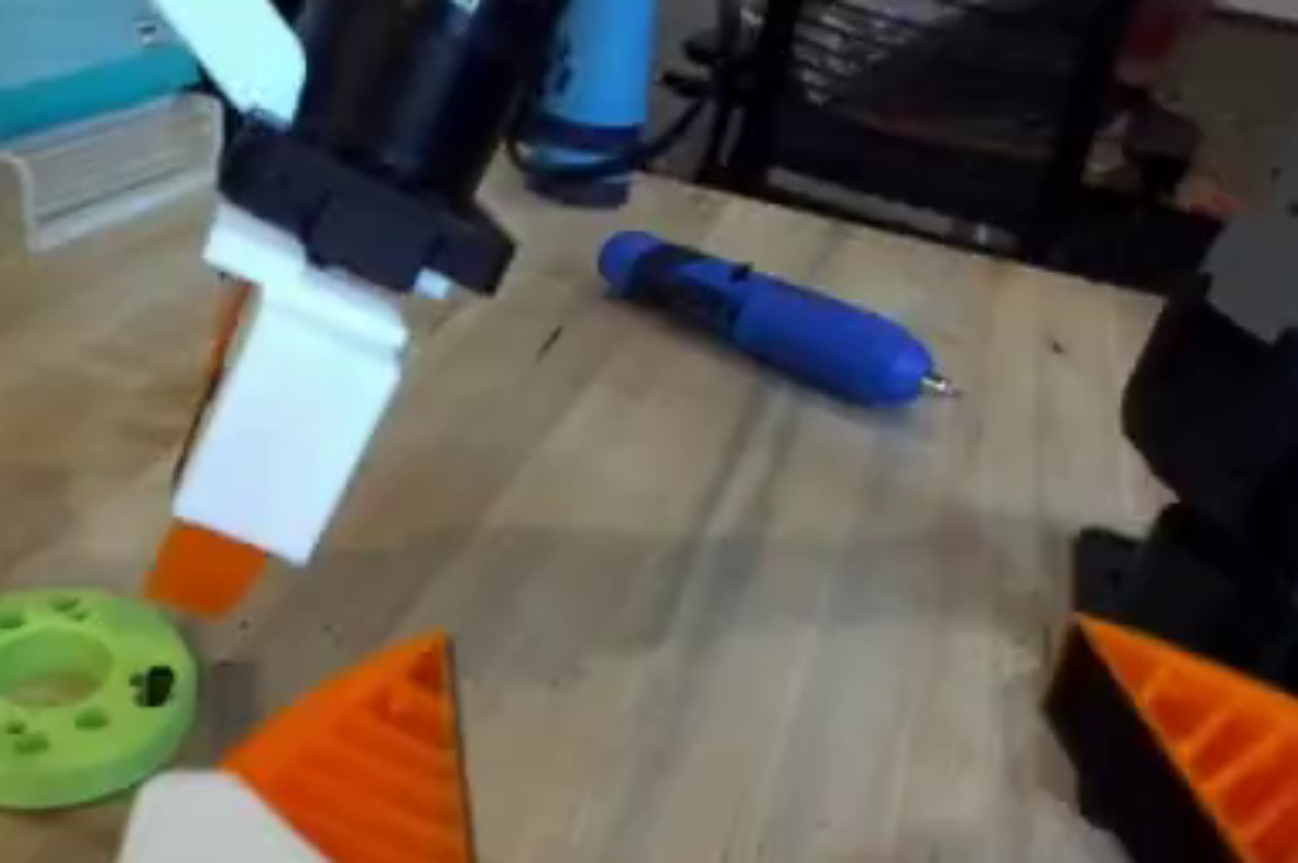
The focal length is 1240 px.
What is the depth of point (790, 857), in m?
0.391
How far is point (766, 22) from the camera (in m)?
1.669
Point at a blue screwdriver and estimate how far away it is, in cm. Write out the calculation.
Location: (840, 348)
Opposite edges: (600, 259), (953, 392)
Apparent size = √((953 - 600)² + (392 - 259)²) = 377 px
Physical size ≈ 21.4 cm
Distance from the camera = focal length · physical size / apparent size = 1240 · 21.4 / 377 = 70.4 cm
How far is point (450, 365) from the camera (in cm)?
64.2
